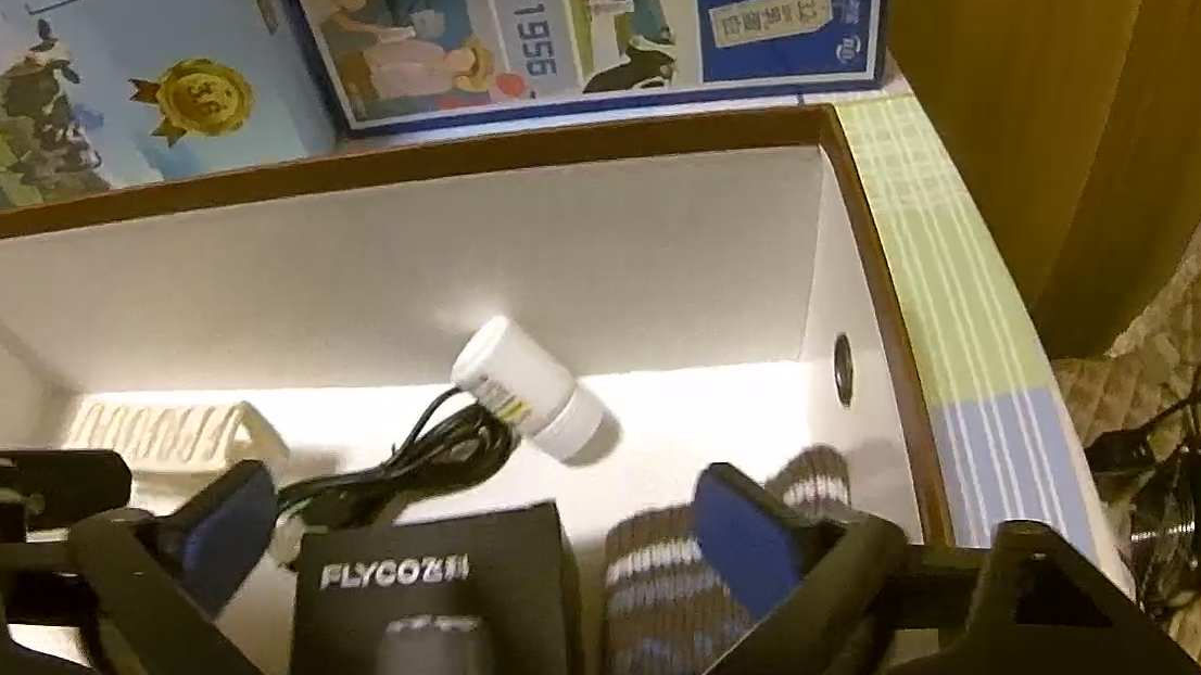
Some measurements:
Question: What's the actual width across the white pill bottle, in cm? Tell me briefly.
Answer: 2.7 cm wide.

Question: Distance of the brown-rimmed white box located at (377,277) from the lens, in cm? Tell me briefly.
Answer: Roughly 26.3 cm.

Question: Quick check: how far is the white ridged tray located at (160,430) from the black FLYCO box located at (427,597), in cm? Answer in a sentence.
Answer: The distance is about 12.0 cm.

Question: hey which is further back, the black FLYCO box located at (427,597) or the white pill bottle
Answer in a sentence.
Answer: That's the white pill bottle.

Question: Which is closer: the white ridged tray, the striped brown sock? Tell me briefly.
Answer: The striped brown sock, I think.

